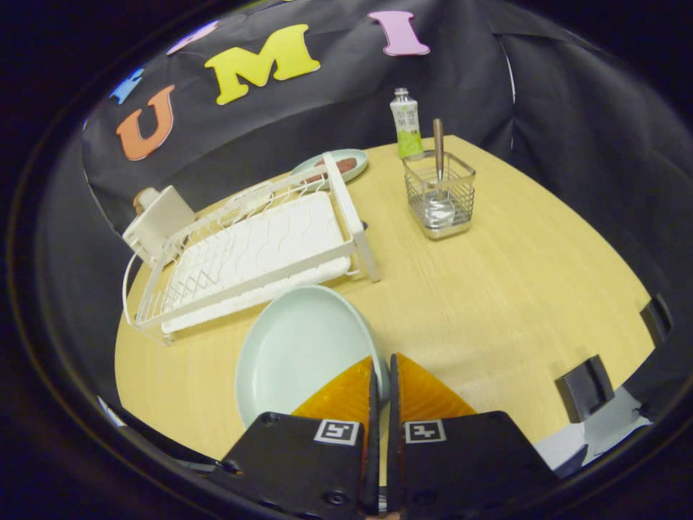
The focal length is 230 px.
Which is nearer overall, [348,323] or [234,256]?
[348,323]

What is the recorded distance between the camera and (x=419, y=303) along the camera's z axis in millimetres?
242

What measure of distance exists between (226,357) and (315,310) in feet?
0.57

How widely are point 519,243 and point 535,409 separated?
0.25 m

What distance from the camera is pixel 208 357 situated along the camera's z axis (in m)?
0.27

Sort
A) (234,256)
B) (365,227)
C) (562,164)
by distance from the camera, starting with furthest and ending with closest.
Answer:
(562,164) > (234,256) > (365,227)

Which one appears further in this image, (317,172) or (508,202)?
(317,172)

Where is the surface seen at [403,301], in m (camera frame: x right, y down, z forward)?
(0.062, 0.053, 0.250)

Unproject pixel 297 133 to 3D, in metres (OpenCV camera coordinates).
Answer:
(-0.177, -0.462, 0.634)

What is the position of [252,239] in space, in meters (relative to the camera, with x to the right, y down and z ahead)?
(-0.184, -0.046, 0.424)

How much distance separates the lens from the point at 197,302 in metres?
0.24

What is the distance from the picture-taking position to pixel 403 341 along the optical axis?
21.5cm

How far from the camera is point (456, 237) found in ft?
0.97

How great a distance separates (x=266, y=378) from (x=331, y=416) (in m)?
0.17

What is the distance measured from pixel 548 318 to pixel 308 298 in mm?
259

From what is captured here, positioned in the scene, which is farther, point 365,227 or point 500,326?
point 365,227

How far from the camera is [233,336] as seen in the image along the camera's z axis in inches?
11.11

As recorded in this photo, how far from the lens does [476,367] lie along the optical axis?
169 mm

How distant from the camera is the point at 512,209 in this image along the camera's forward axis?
0.31m

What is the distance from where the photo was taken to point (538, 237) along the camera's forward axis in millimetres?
251

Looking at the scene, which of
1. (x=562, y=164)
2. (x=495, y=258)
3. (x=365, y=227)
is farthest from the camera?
(x=562, y=164)

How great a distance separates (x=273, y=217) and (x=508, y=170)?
54.0 centimetres

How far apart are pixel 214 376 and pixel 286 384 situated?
141 mm
